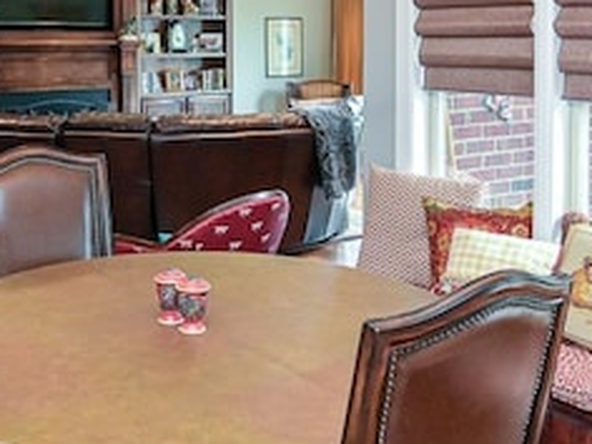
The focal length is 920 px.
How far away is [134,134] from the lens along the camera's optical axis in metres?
5.46

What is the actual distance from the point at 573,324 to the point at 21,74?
679 centimetres

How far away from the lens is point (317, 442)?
5.02 ft

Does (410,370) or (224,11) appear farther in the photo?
(224,11)

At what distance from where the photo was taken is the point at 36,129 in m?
5.44

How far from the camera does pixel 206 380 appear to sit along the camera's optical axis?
1.78 m

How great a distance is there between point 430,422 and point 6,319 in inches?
44.6

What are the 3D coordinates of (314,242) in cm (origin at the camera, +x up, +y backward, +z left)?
(-13, -639, -12)

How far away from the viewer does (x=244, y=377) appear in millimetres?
1799

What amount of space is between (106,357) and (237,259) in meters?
0.91

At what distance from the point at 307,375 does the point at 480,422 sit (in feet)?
1.42

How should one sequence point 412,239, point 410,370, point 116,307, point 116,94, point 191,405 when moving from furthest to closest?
point 116,94
point 412,239
point 116,307
point 191,405
point 410,370

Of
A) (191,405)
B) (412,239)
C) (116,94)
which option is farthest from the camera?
(116,94)

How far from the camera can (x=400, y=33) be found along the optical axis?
388cm

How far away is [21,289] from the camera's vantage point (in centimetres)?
236

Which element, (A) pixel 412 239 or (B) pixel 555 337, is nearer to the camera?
(B) pixel 555 337

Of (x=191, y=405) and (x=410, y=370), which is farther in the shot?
(x=191, y=405)

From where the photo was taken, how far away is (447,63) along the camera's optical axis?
3716 millimetres

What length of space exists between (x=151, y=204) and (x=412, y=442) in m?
4.34

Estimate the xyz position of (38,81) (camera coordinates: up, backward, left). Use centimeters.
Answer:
(133, -853, 244)

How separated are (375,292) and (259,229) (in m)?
1.07

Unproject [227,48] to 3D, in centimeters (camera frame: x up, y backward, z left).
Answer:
(192, -1007, 77)

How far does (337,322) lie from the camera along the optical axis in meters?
2.15
